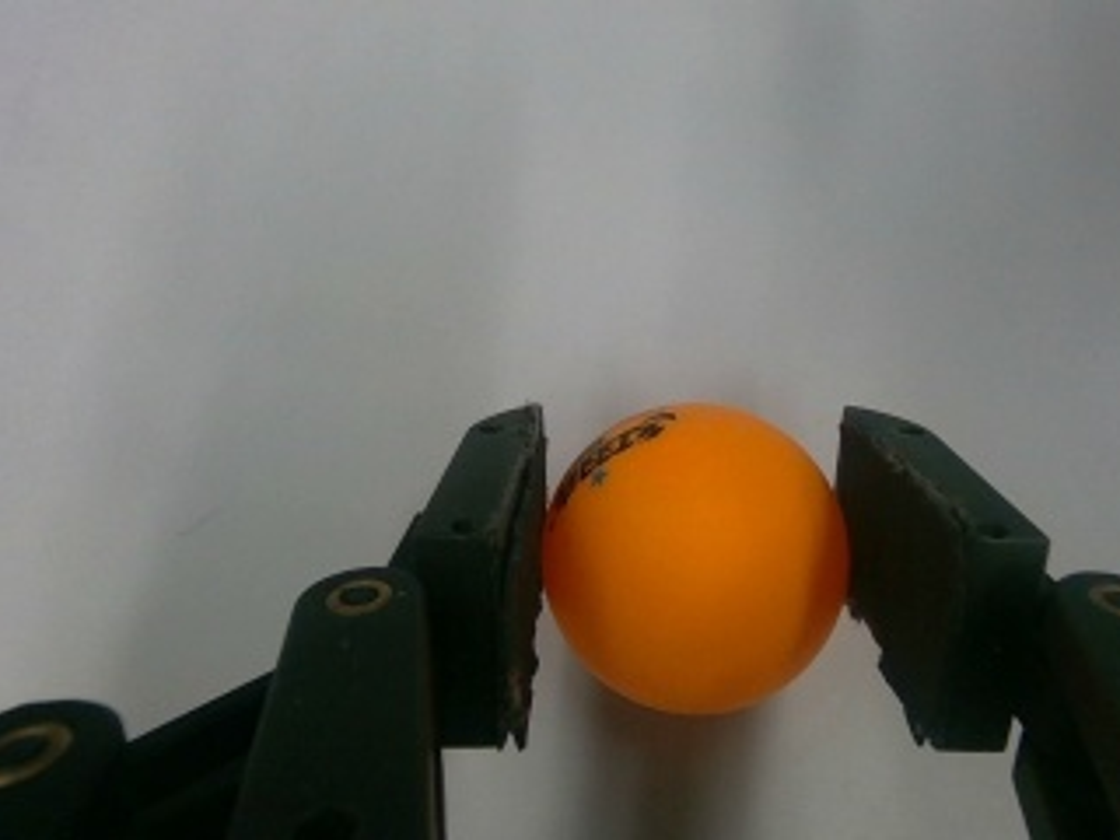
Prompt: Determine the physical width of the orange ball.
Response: 0.033 m

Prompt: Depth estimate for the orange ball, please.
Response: 0.074 m

